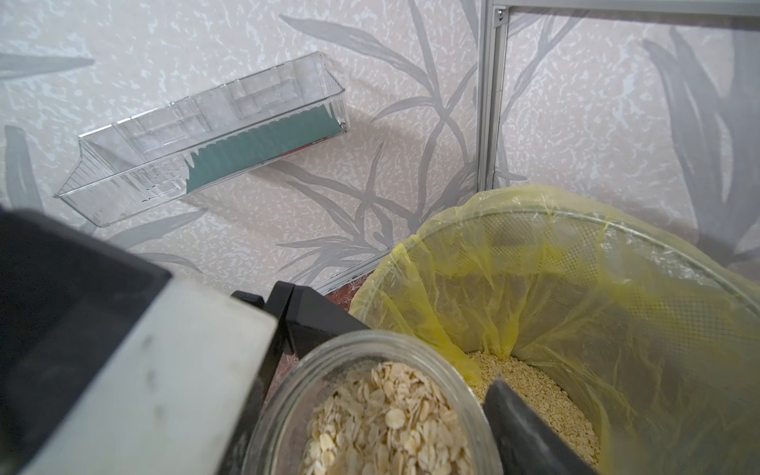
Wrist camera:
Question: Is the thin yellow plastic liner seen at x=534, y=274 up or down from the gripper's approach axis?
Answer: To aim directly at the thin yellow plastic liner seen at x=534, y=274, the end effector must shift, in its own frame, down.

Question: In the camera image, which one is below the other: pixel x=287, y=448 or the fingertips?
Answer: Pixel x=287, y=448 appears below the fingertips in the camera image.

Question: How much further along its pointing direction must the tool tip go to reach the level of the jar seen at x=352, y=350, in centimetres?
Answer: It's 0.8 centimetres.

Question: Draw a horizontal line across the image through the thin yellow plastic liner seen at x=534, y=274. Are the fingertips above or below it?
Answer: The fingertips appear below the thin yellow plastic liner seen at x=534, y=274 in the image.

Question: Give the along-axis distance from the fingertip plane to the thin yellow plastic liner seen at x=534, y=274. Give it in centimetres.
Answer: The thin yellow plastic liner seen at x=534, y=274: 18.1 centimetres.

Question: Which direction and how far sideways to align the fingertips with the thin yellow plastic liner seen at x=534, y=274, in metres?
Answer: Close to 0.175 metres to the right.

